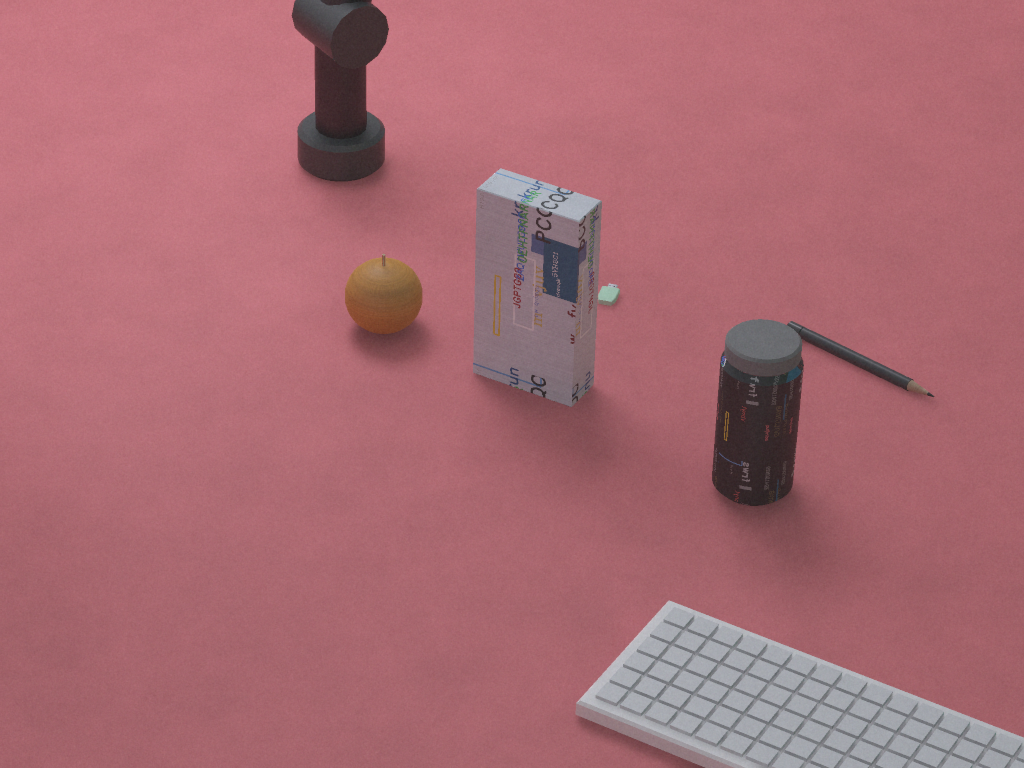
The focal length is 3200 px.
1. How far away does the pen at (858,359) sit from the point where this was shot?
It's about 2.50 metres away.
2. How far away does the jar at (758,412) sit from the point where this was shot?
It's about 2.30 metres away.
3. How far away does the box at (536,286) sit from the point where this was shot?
It's about 2.41 metres away.
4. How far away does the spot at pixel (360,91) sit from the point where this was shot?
It's about 2.69 metres away.
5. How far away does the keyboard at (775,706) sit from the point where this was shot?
It's about 2.15 metres away.
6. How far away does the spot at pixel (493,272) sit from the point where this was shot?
It's about 2.42 metres away.
